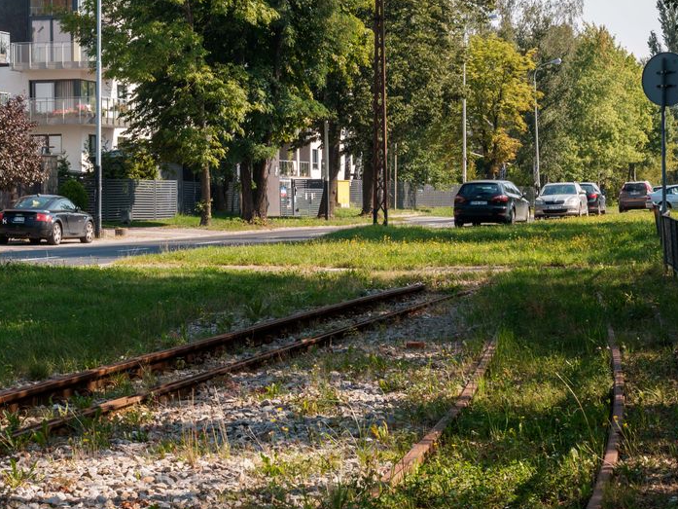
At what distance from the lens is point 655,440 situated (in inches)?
319

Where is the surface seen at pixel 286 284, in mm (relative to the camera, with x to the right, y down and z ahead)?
(-857, 491, 19812)

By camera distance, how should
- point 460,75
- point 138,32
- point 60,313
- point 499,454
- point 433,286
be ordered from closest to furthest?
point 499,454
point 60,313
point 433,286
point 138,32
point 460,75

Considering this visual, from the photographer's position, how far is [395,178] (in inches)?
2978

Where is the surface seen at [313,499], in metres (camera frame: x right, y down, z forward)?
(-0.14, 1.34, 6.67)

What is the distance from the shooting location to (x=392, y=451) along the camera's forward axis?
312 inches

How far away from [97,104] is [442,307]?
2649cm

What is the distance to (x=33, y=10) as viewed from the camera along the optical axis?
232 feet

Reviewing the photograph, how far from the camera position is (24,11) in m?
70.8

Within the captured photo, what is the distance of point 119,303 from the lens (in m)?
16.5

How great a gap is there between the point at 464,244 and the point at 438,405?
21.5m

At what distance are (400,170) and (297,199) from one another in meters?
8.70

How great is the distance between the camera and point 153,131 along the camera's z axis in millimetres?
51286

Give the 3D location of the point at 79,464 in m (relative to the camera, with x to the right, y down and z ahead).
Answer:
(-1.60, 1.30, 7.48)

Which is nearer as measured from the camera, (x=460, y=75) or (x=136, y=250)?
(x=136, y=250)

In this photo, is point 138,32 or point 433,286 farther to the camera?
point 138,32

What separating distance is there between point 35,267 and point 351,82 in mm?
34317

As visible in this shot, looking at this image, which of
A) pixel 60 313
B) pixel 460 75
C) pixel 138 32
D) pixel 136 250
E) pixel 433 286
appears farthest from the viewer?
pixel 460 75

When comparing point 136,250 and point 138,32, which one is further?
point 138,32

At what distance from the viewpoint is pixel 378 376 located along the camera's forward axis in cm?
1110

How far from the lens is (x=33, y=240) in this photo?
36.8 meters

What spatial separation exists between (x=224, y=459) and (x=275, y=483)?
84 centimetres

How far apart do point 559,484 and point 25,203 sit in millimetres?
31266
